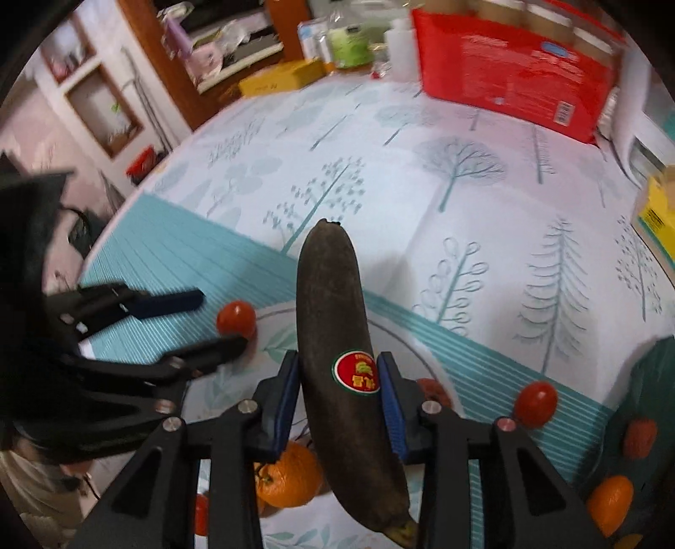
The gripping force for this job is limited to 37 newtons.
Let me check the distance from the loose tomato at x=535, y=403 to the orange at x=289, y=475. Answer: Approx. 12.8 cm.
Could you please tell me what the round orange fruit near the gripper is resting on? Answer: The orange fruit is on the white plate with a leaf pattern.
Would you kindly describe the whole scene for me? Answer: A gripper is holding a long, dark item over a table covered with a white cloth printed with trees and a teal striped band. Small red and orange fruits sit on and around a plate, and a dark green dish is at the right. Bottles, a yellow box and a red package stand towards the back of the table.
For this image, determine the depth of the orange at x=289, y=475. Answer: Approx. 9.8 cm.
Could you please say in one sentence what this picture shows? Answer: A black gripper with blue finger pads holds a long, dark piece of produce with a red and green sticker above a table with a plate and small fruits.
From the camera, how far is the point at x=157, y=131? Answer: Approx. 93.8 cm.
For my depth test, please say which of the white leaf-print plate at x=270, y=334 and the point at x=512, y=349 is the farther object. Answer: The white leaf-print plate at x=270, y=334.
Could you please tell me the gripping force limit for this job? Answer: The gripping force limit is 37 newtons.
